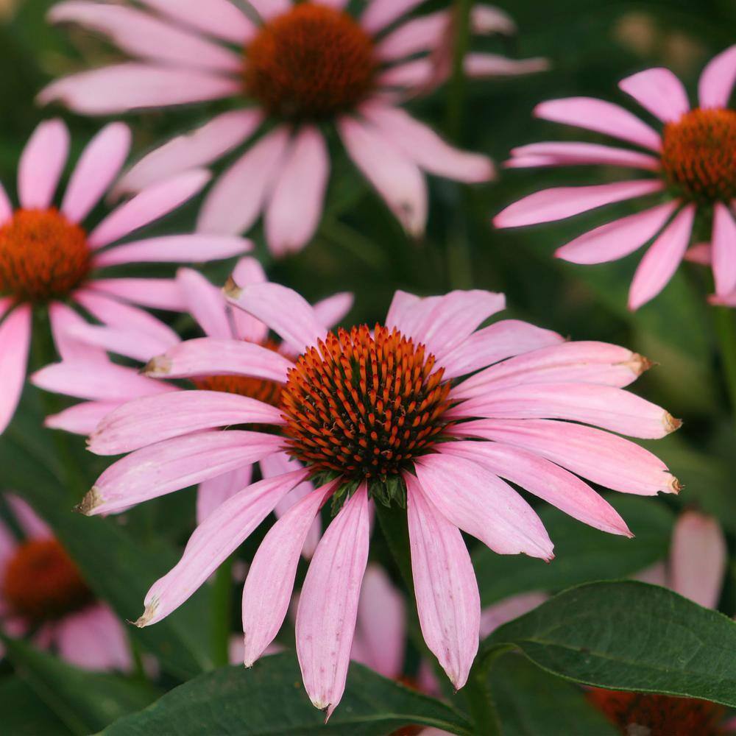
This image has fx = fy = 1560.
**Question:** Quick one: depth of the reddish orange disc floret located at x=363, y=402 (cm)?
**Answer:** The depth is 29.2 cm.

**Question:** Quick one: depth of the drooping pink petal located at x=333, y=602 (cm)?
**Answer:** The depth is 25.6 cm.

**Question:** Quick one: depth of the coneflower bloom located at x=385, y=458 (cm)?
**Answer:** The depth is 28.2 cm.

